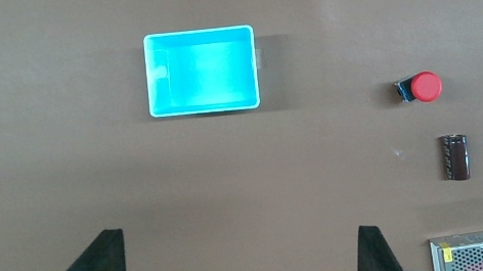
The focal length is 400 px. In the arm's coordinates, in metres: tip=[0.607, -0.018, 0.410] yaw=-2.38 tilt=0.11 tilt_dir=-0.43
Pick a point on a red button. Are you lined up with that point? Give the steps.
Red button: at (425, 87)
Where the gripper would land: (273, 132)
Offset right in the image ≈ 0.195 m
Offset up in the image ≈ 0.061 m
Image right, in the arm's axes = (cos(yaw), sin(yaw)) = (cos(-2.38), sin(-2.38)) = (-0.724, -0.690)
Image up, in the arm's axes = (-sin(yaw), cos(yaw)) = (0.690, -0.724)
Move = offset right · image right + offset up · image up = 0.195 · (-0.724, -0.690) + 0.061 · (0.690, -0.724) = (-0.099, -0.179) m
New position = tip + move = (0.607, -0.018) + (-0.099, -0.179) = (0.508, -0.197) m
Length of the move = √((-0.099)² + (-0.179)²) = 0.205 m
Lined up (within 0.02 m)? 0.205 ≥ 0.02, so no
